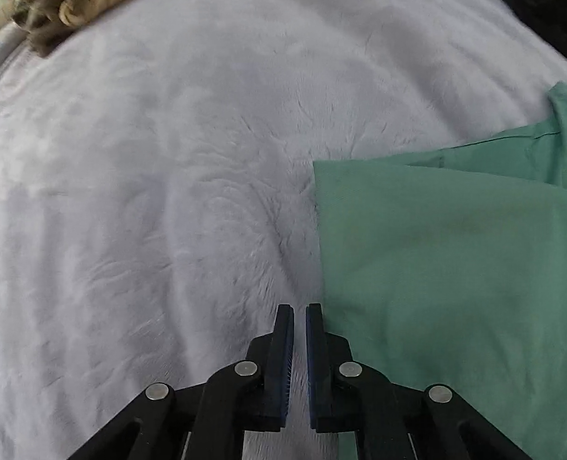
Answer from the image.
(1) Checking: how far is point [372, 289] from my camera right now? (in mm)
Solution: 127mm
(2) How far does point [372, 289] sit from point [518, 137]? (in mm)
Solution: 164mm
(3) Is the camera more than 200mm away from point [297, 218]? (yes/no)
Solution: No
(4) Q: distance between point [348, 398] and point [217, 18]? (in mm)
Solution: 322mm
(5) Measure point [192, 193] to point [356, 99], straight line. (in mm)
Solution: 127mm
